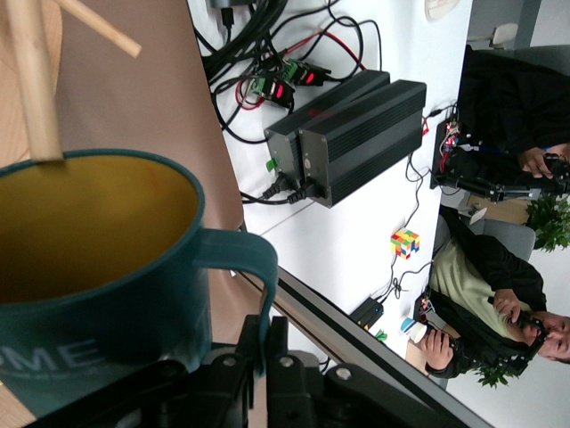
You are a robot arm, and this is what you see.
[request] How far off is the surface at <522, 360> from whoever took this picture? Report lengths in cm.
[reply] 128.0
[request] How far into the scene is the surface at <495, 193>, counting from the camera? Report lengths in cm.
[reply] 87.6
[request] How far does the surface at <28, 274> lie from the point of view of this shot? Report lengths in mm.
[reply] 148
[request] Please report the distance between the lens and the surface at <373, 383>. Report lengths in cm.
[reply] 10.5
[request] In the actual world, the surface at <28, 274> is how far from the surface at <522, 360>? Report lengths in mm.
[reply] 1588
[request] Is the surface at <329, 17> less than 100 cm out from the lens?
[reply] yes
